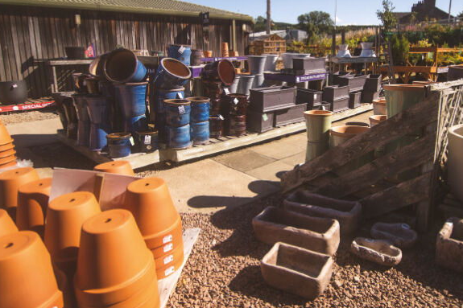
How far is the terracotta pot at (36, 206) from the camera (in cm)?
206.4
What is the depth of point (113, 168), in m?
2.612
